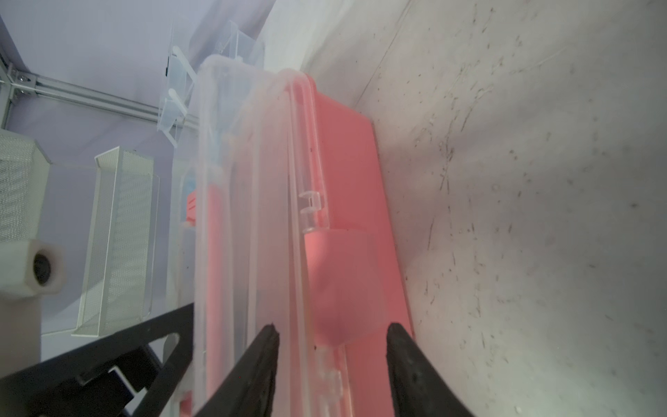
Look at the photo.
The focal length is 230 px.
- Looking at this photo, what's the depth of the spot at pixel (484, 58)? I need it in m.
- approximately 0.139 metres
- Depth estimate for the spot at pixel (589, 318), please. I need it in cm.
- approximately 10.0 centimetres
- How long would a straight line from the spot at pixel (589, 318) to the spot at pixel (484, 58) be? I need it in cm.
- approximately 13.4 centimetres
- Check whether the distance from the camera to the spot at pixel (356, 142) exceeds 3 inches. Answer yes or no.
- yes
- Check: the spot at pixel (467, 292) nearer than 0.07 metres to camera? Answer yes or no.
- no
